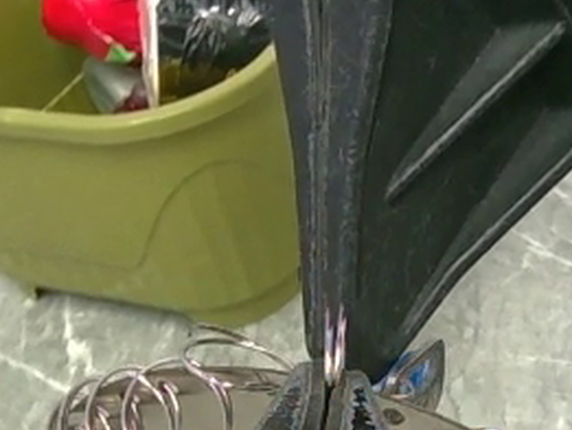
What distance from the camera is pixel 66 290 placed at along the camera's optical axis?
56.8 centimetres

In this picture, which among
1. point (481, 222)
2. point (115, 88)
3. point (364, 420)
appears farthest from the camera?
point (115, 88)

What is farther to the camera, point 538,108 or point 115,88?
point 115,88

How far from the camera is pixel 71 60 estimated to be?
68.9 centimetres

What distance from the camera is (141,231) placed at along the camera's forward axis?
47.4 cm

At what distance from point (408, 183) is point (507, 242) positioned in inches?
15.76

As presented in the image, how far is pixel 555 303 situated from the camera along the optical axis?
491mm

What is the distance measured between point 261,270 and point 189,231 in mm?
57

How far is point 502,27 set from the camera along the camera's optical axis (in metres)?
0.169

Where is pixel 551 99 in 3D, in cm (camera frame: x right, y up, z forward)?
(5.5, 2.4, 17.6)

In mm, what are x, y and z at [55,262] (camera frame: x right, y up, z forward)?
(-139, -30, 539)

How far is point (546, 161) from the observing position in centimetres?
17.3

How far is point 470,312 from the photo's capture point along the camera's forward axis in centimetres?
50.0

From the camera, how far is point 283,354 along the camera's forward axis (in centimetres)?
50.8

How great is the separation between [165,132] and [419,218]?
0.269 metres

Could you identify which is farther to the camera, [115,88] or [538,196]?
[115,88]

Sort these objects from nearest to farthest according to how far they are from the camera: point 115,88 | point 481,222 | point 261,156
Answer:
point 481,222 → point 261,156 → point 115,88

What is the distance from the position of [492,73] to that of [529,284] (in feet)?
1.192

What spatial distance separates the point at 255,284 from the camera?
511 millimetres

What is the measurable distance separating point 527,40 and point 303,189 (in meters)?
0.053

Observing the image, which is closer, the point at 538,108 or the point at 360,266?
the point at 360,266

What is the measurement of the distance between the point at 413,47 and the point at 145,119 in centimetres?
26.9

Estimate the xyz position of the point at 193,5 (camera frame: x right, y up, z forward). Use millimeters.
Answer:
(-51, 117, 502)
